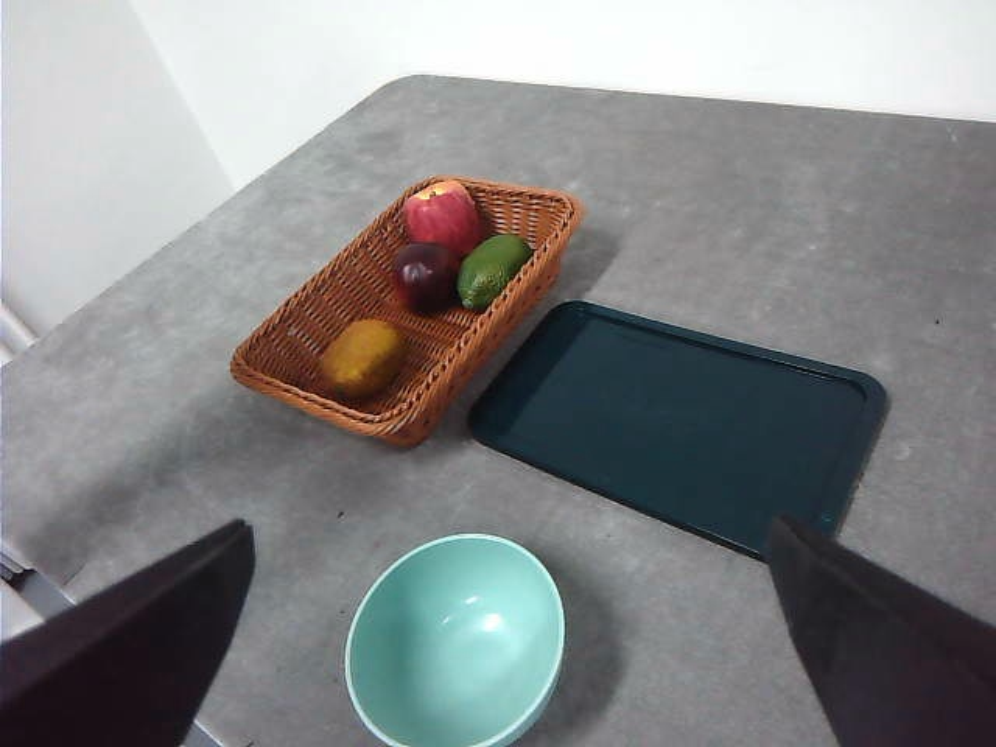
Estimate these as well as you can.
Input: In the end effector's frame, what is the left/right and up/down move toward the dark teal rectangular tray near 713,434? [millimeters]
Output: Right 142 mm, down 147 mm.
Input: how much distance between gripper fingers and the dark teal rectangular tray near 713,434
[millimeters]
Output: 394 mm.
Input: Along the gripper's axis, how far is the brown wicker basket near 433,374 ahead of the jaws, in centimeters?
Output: 36.9 cm.
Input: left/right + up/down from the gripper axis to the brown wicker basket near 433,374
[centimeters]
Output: Left 5.6 cm, down 11.4 cm.
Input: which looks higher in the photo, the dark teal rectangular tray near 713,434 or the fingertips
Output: The dark teal rectangular tray near 713,434.
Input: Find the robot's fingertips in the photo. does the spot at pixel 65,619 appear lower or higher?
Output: Lower.
